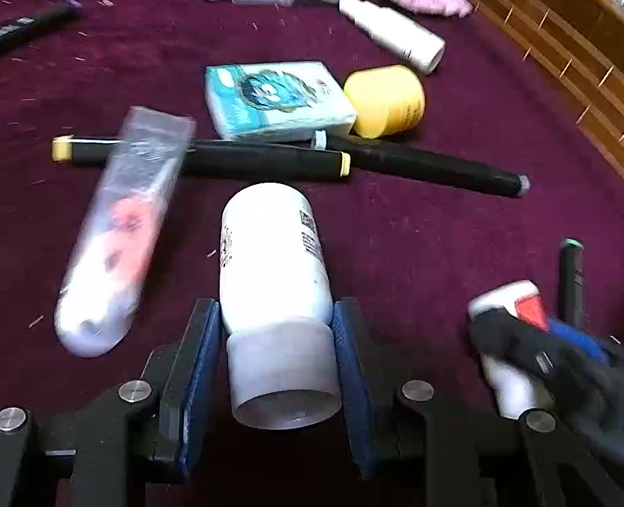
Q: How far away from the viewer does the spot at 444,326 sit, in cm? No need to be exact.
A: 19 centimeters
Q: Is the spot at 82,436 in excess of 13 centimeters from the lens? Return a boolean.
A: false
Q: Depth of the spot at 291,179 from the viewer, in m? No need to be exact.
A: 0.20 meters
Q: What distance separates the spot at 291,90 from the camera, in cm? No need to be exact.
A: 22 centimeters
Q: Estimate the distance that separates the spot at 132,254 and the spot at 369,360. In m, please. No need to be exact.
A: 0.10 meters
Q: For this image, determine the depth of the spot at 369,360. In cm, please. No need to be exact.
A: 9 centimeters
